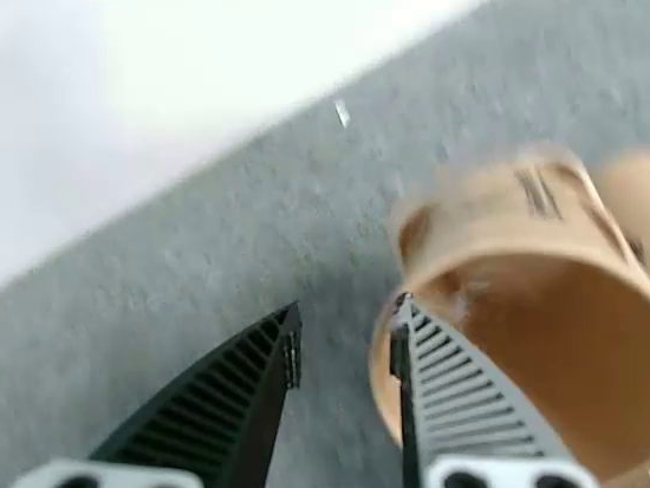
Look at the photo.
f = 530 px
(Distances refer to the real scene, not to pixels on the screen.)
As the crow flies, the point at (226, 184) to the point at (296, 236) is 8.6 centimeters.
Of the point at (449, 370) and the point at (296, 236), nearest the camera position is the point at (449, 370).
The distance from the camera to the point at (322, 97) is 44.1 centimeters.
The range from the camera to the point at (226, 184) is 44.3 centimeters.
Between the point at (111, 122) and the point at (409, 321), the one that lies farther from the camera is the point at (111, 122).
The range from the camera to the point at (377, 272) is 36.6 centimeters.
